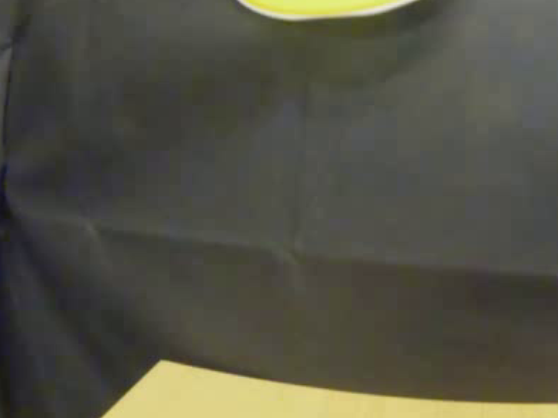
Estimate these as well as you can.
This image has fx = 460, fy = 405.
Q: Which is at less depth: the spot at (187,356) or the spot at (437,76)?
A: the spot at (437,76)
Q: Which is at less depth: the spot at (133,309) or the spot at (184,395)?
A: the spot at (184,395)
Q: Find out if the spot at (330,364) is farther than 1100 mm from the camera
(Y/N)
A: N
